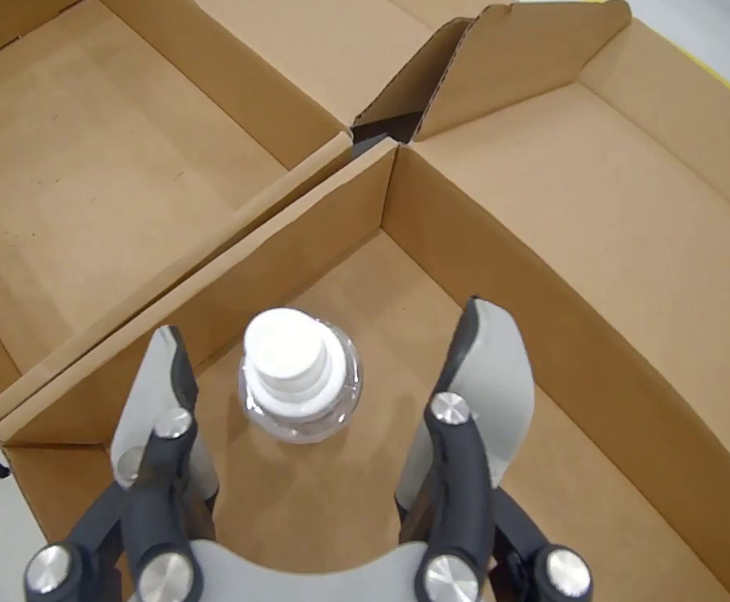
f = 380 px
### For this image, determine the depth of the spot at pixel (611, 466). (Unit: centimetres)
Looks like 19.8 cm.

### Would you say the spot at pixel (331, 254) is behind the spot at pixel (466, 477), depth-wise, from the camera's view?
Yes.

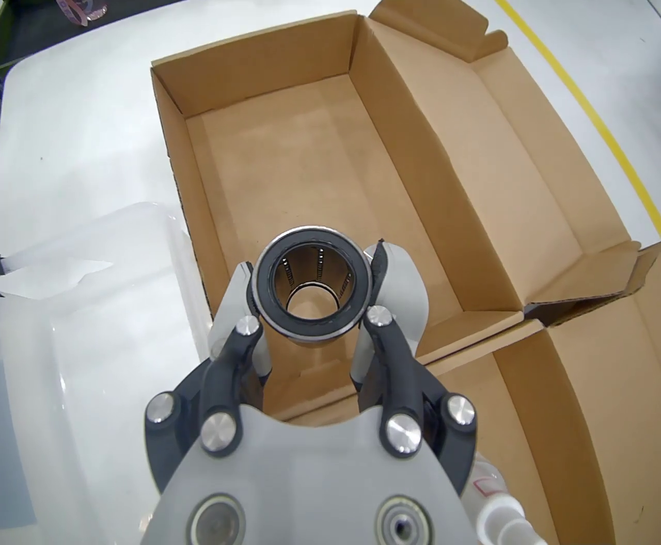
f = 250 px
### For this image, determine the depth of the spot at pixel (462, 274). (Unit: centimetres)
Looks like 21.5 cm.

### Would you say the spot at pixel (144, 45) is behind the spot at pixel (409, 277), depth-wise, from the camera's view?
Yes.

